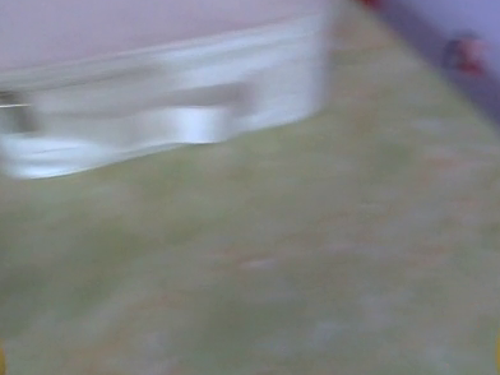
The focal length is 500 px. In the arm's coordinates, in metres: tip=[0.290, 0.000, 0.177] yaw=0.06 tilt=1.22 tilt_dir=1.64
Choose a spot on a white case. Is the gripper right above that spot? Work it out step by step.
White case: pixel (139, 29)
Where the gripper would land: below the image
Error right in the image ≈ -0.064 m
Error up in the image ≈ 0.230 m
Image right, in the arm's axes = (cos(yaw), sin(yaw)) = (cos(0.06), sin(0.06)) = (0.998, 0.060)
Image up, in the arm's axes = (-sin(yaw), cos(yaw)) = (-0.060, 0.998)
Move = error right * image right + error up * image up = -0.064 * (0.998, 0.060) + 0.230 * (-0.060, 0.998) = (-0.078, 0.226) m
New position = tip + move = (0.290, 0.000) + (-0.078, 0.226) = (0.212, 0.226) m
Distance to move = sqrt((-0.078)^2 + 0.226^2) = 0.239 m
Lined up (within 0.02 m)? 0.239 >= 0.02, so no
